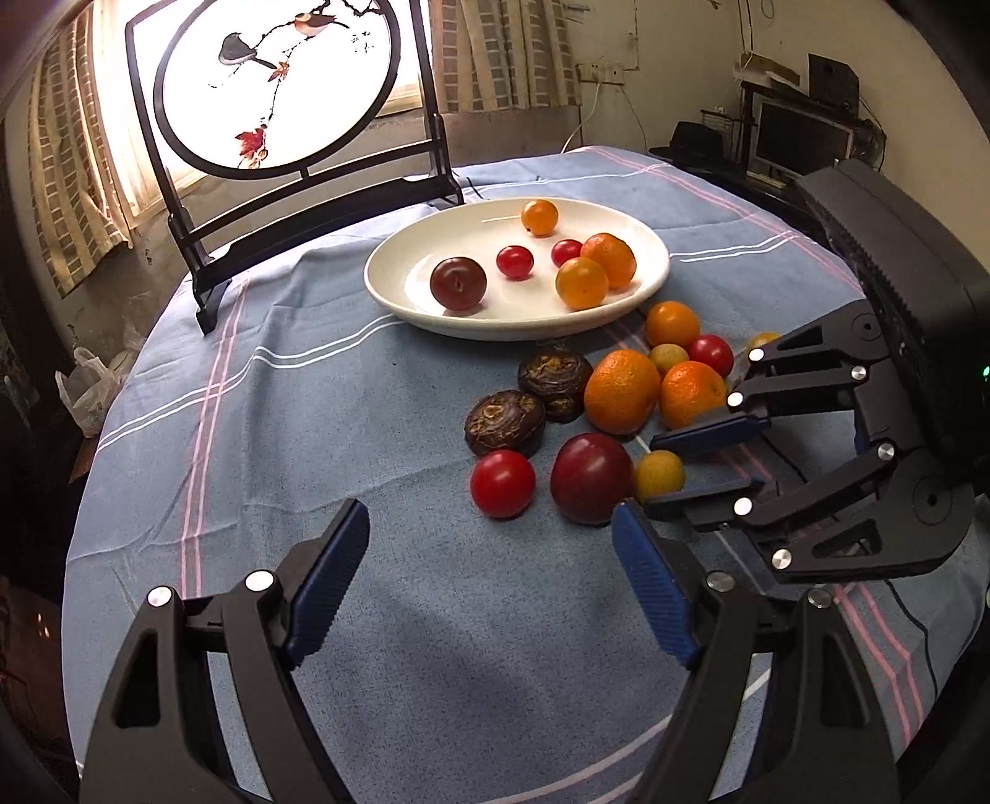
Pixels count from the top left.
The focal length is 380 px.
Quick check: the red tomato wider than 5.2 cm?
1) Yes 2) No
2

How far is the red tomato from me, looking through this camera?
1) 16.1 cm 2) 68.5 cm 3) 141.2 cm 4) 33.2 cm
1

